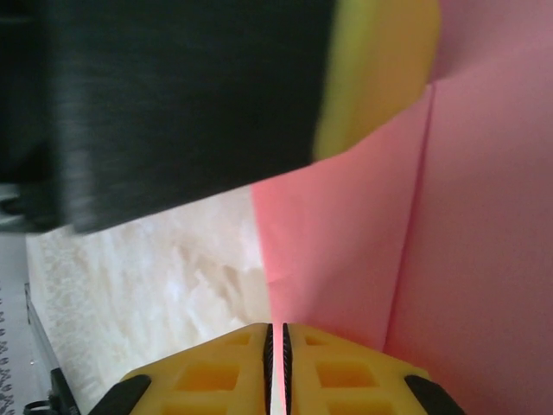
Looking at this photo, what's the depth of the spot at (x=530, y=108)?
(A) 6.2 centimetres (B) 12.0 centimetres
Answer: A
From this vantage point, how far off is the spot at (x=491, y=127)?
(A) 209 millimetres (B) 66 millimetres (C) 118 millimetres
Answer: B
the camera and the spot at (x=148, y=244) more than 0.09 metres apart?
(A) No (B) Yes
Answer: B
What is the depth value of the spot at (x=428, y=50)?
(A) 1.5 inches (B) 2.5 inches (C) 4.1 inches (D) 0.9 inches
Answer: B
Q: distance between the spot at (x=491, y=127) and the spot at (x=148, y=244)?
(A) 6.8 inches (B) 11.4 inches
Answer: A
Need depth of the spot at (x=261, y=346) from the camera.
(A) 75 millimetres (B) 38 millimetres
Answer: A
